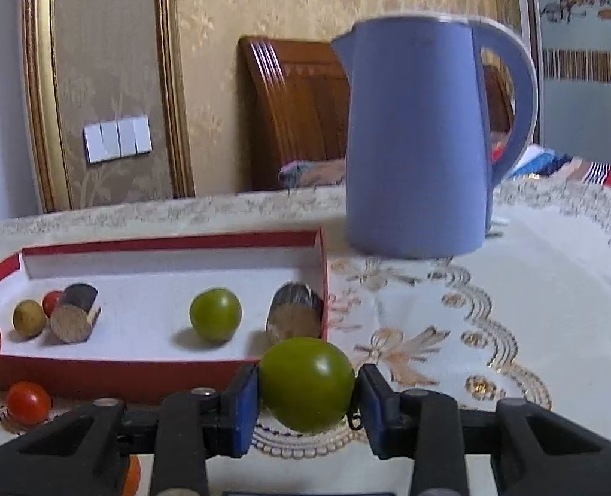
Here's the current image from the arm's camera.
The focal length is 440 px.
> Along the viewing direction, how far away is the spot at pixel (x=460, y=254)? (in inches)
about 16.3 inches
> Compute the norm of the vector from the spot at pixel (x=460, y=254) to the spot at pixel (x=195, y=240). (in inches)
about 9.9 inches
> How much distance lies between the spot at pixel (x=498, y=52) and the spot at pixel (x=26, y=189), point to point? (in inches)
about 42.3 inches
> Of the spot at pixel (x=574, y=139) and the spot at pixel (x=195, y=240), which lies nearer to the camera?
the spot at pixel (x=195, y=240)
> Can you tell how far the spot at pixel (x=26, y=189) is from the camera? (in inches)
about 38.2 inches
